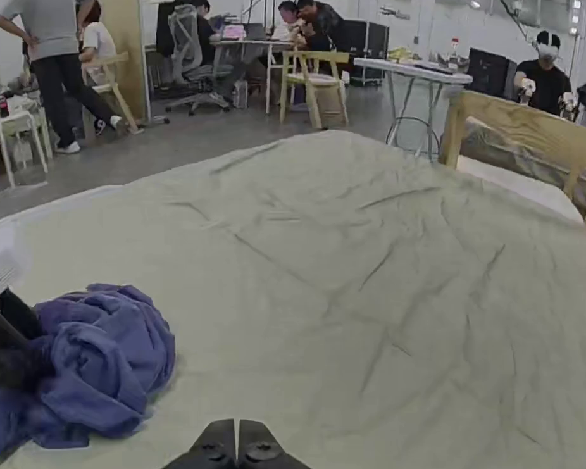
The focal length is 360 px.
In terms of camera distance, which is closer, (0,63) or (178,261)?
(178,261)

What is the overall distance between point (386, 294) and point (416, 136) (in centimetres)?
161.1

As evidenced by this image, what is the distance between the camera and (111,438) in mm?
241

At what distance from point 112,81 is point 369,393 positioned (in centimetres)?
309.6

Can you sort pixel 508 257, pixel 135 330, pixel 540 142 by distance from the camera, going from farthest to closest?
1. pixel 540 142
2. pixel 508 257
3. pixel 135 330

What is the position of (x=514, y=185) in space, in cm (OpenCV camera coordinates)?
(71.9, -17.2, 103.1)

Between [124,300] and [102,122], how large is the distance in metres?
2.92

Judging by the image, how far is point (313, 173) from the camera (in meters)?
0.77

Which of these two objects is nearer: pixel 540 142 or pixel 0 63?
pixel 540 142

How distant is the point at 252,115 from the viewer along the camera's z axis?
11.356 feet

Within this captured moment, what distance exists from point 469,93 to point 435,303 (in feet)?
2.22

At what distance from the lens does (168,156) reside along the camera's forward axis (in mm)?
2283

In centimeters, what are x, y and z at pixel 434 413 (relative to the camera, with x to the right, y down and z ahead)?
(13.8, 16.3, 29.5)

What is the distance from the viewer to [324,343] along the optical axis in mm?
362

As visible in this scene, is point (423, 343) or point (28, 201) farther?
point (28, 201)

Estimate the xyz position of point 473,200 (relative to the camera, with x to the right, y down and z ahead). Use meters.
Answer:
(0.402, -0.082, 0.744)

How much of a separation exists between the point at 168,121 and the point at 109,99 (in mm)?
609

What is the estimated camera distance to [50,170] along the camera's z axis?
201.7 cm

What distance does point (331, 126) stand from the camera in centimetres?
324.9

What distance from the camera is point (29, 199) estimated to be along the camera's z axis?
1.64 m

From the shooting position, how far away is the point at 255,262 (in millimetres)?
474

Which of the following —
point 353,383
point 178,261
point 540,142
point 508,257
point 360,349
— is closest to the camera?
point 353,383

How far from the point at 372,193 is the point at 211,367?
49.5 cm
